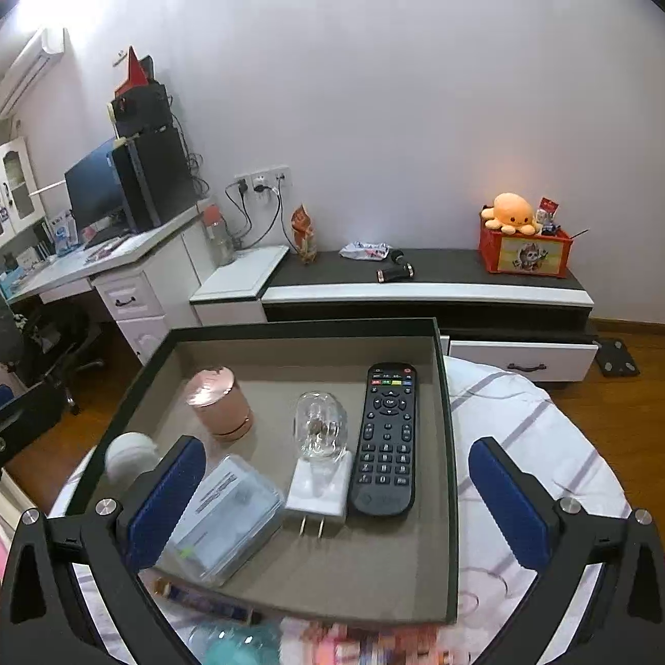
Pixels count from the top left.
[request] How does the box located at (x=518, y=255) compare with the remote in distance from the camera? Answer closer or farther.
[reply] farther
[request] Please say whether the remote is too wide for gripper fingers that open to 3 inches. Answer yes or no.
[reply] no
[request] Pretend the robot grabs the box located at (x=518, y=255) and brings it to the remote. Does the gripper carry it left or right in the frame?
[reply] left
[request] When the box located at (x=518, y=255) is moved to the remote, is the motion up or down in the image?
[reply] down
